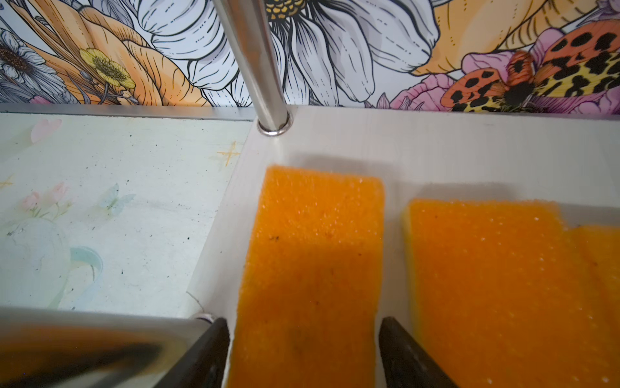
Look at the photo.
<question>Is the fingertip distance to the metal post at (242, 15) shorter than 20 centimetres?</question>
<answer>yes</answer>
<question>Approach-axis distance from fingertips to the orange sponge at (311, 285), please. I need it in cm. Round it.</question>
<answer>about 1 centimetre</answer>
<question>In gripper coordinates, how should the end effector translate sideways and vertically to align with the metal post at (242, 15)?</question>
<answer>3.4 centimetres left, 11.9 centimetres up</answer>
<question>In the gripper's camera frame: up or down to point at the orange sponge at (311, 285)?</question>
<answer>up</answer>
